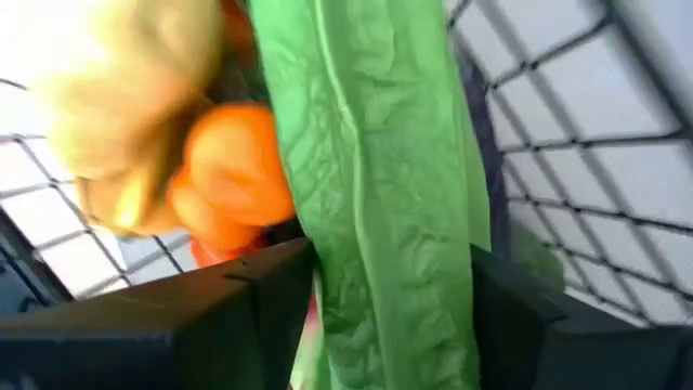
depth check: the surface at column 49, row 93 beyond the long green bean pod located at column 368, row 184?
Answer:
Yes
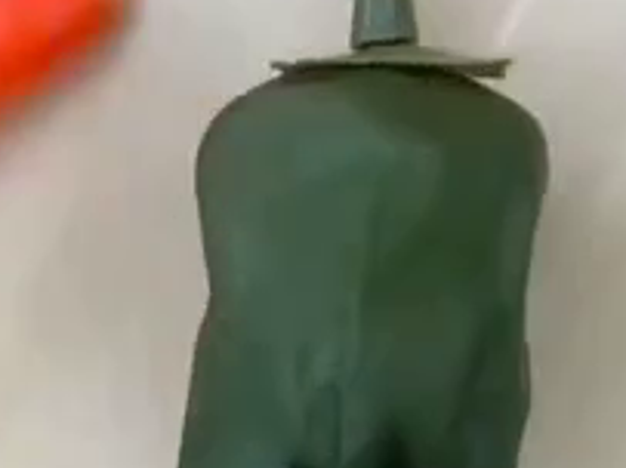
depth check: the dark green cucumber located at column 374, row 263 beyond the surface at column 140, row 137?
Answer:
No
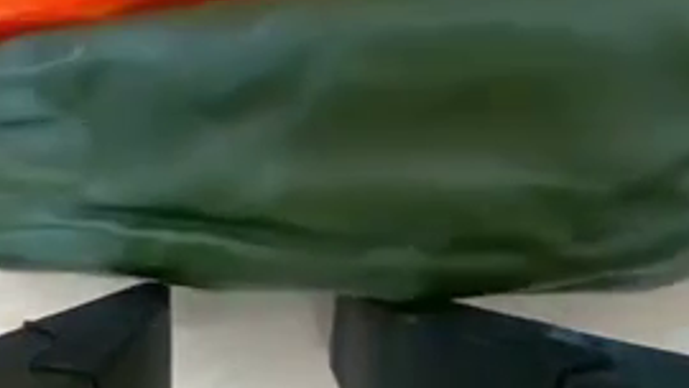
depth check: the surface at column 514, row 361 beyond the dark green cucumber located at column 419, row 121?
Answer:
No
